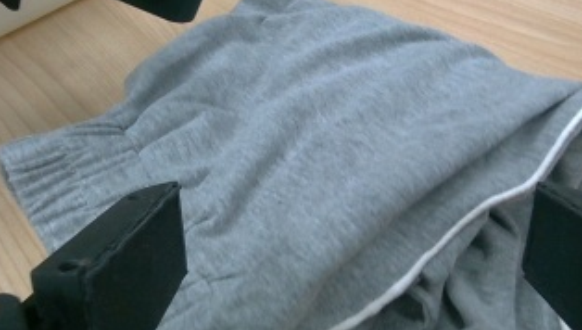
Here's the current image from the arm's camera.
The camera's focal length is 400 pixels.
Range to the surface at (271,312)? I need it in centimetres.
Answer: Around 11.9 centimetres.
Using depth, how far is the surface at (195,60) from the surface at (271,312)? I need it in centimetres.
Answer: Estimated: 13.5 centimetres.
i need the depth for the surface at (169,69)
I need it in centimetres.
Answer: Its depth is about 19.8 centimetres.
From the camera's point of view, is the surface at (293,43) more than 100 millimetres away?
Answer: yes
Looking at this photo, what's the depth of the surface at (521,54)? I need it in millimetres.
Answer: The camera is 239 millimetres from the surface at (521,54).
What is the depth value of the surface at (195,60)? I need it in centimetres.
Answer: The surface at (195,60) sits about 20.5 centimetres away.
